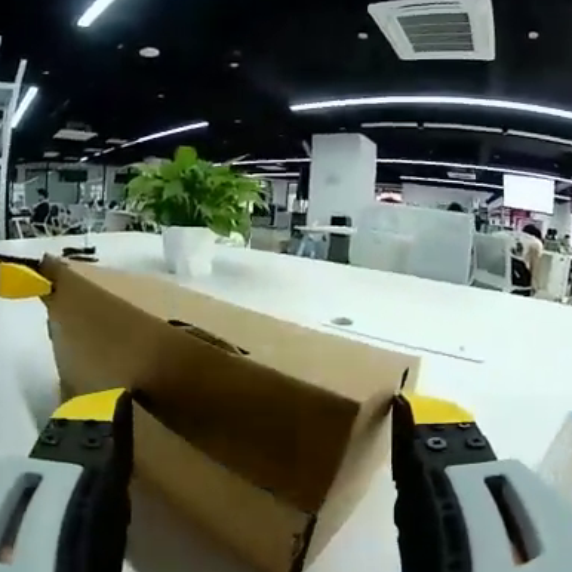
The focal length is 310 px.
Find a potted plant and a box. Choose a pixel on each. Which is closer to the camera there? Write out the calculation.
Potted plant: at (194, 197), depth ≈ 74.0 cm
Box: at (264, 436), depth ≈ 8.5 cm
Depths: 8.5 < 74.0
Closer to the camera: box
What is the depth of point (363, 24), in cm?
202.9
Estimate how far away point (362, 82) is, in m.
3.134
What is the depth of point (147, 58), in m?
2.878
